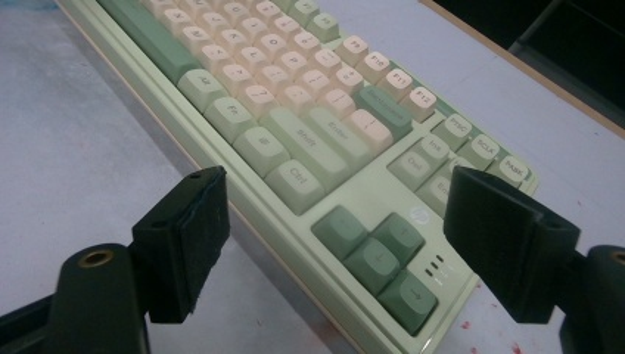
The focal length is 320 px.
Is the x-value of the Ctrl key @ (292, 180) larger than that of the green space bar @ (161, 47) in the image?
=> yes
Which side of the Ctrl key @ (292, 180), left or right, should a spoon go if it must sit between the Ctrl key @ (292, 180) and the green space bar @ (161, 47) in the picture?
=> left
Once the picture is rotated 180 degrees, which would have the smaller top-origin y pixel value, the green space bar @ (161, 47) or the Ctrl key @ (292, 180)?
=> the Ctrl key
